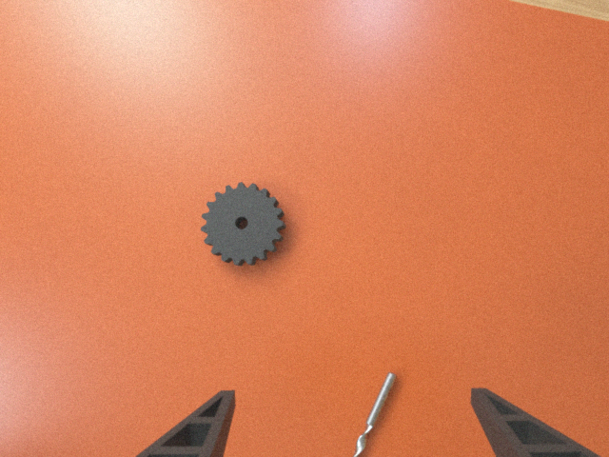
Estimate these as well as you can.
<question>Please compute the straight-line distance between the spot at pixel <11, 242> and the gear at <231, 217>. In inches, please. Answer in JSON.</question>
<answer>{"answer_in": 5.3}</answer>
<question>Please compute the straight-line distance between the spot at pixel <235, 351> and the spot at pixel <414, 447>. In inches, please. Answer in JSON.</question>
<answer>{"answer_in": 4.0}</answer>
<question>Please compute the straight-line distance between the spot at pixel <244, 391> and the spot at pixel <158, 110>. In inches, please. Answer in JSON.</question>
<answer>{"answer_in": 6.6}</answer>
